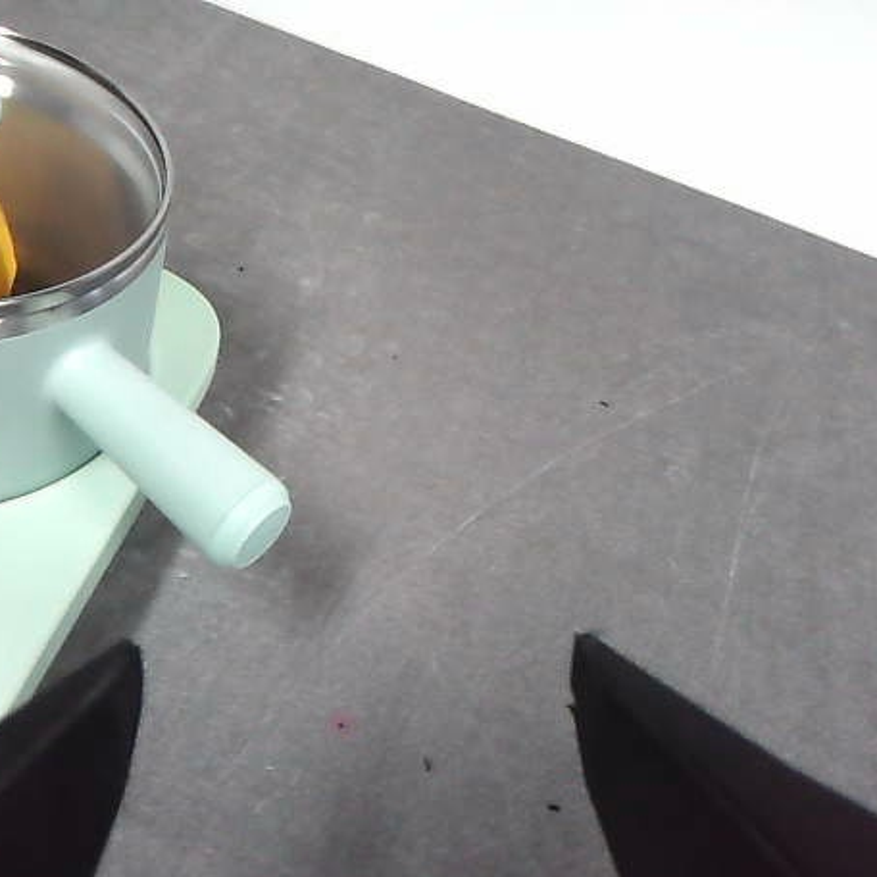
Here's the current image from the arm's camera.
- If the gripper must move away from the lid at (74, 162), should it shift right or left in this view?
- right
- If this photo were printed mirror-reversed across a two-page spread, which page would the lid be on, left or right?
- right
